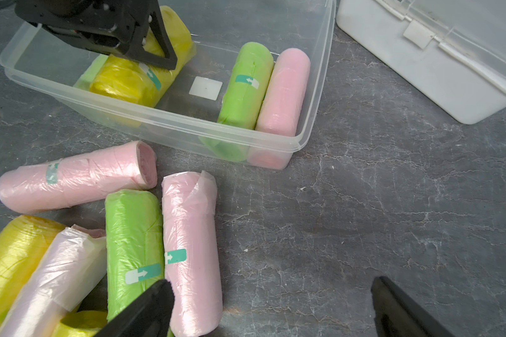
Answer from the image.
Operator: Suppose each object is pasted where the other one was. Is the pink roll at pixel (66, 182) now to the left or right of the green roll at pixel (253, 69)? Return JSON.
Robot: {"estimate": "right"}
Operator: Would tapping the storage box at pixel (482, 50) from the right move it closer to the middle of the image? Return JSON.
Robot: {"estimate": "yes"}
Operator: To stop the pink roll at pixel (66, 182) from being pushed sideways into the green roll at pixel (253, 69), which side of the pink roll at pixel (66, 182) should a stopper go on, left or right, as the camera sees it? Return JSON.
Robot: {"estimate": "right"}
